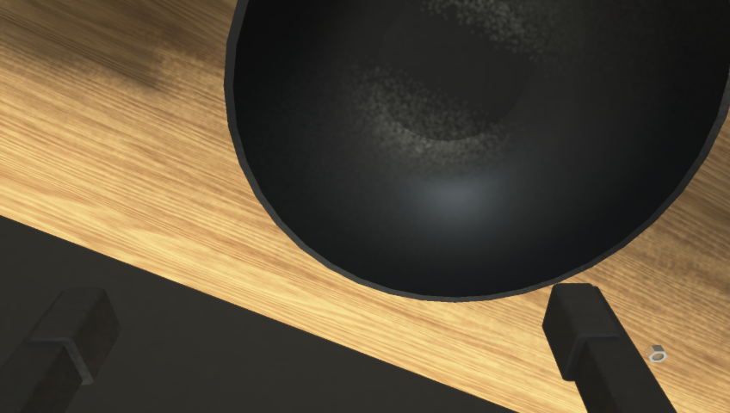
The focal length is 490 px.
How far is the bowl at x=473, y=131 displaced sideways from the gripper fingers? Roughly is fine. Write numbers in words.
Right two inches
Say how far the tool tip is from the nut. Roughly is fine. Write numbers in words.
Ten inches
How far does the camera sit from the bowl? Roughly is fine. Write numbers in words.
Nine inches
What direction, left or right, puts the gripper in line with the point at x=370, y=14?
Right
